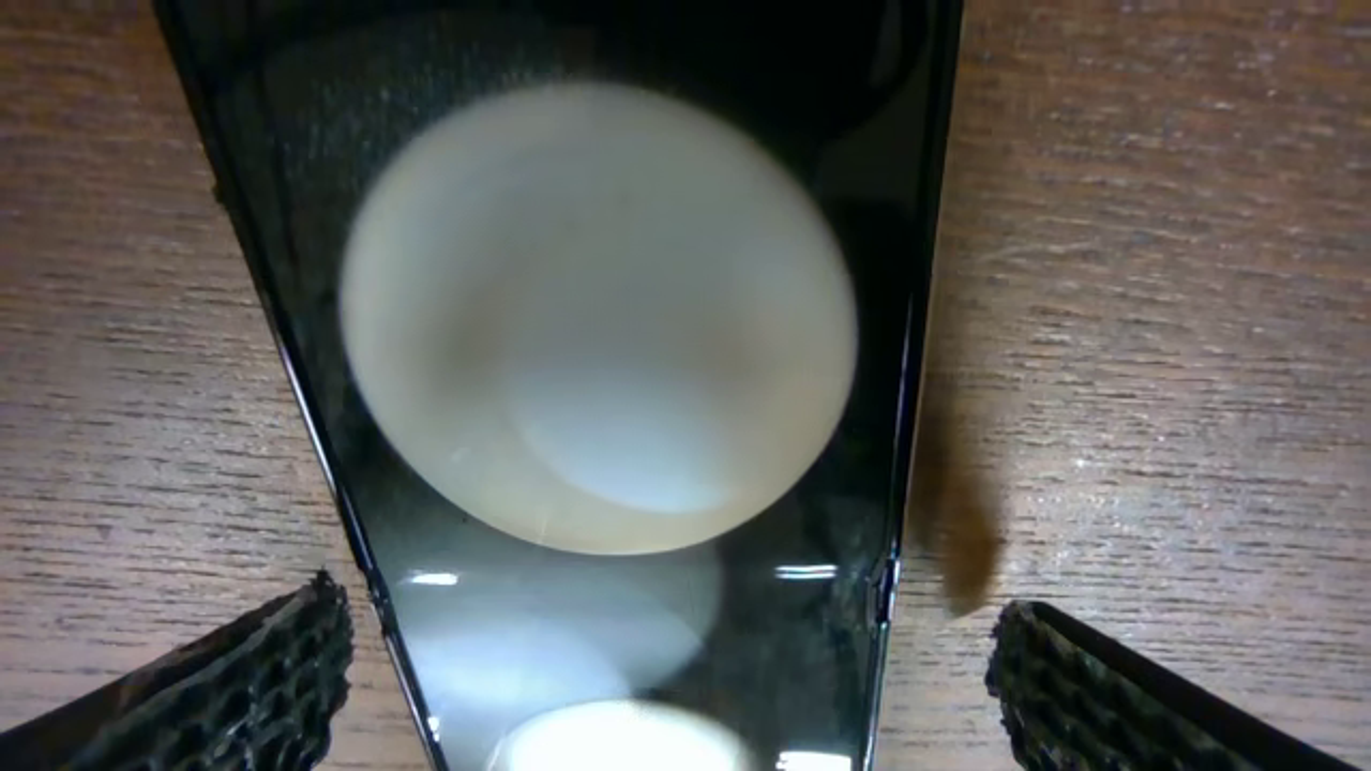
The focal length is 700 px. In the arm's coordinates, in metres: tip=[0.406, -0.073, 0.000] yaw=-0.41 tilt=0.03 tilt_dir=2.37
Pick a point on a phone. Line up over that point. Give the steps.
Phone: pixel (725, 630)
Where the gripper would land: (682, 602)
Gap right in the picture ~ 0.006 m
Gap up in the picture ~ -0.006 m
Picture right, in the arm's axes = (cos(yaw), sin(yaw)) = (cos(-0.41), sin(-0.41)) = (0.917, -0.399)
Picture up, in the arm's axes = (-sin(yaw), cos(yaw)) = (0.399, 0.917)
Move = gap right * picture right + gap up * picture up = 0.006 * (0.917, -0.399) + (-0.006) * (0.399, 0.917) = (0.003, -0.008) m
Goal = tip + move = (0.406, -0.073) + (0.003, -0.008) = (0.409, -0.081) m
Distance to move = sqrt(0.003**2 + (-0.008)**2) = 0.009 m
Lined up before moving (within 0.02 m)? 0.009 < 0.02, so yes
